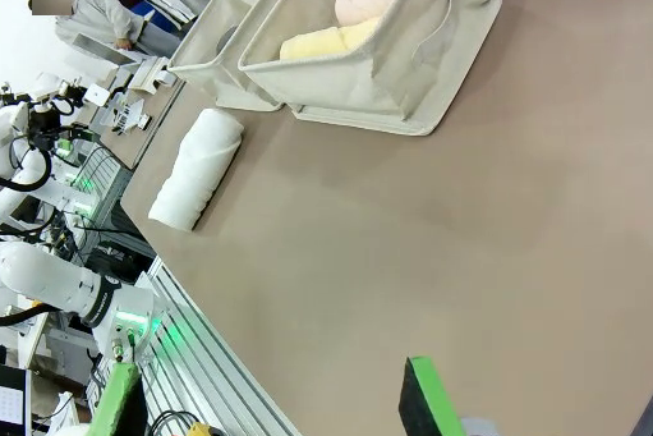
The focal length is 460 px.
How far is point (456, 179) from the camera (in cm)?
41.0
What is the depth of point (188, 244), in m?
0.769
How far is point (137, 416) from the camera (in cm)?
12.5
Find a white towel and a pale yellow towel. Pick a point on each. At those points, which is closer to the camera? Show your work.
White towel: pixel (210, 145), depth ~ 72.8 cm
Pale yellow towel: pixel (335, 40), depth ~ 53.6 cm
Comparison: 53.6 < 72.8
Answer: pale yellow towel
